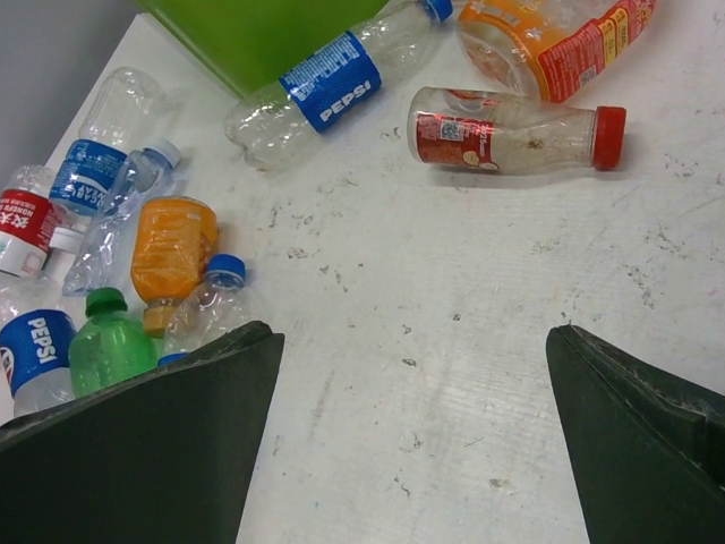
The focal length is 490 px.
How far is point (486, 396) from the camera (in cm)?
31.1
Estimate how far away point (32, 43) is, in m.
0.651
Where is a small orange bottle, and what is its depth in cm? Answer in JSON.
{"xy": [176, 243], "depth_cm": 40.8}
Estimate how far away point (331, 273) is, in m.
0.396
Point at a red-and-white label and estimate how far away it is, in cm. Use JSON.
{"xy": [9, 249], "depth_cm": 50.1}
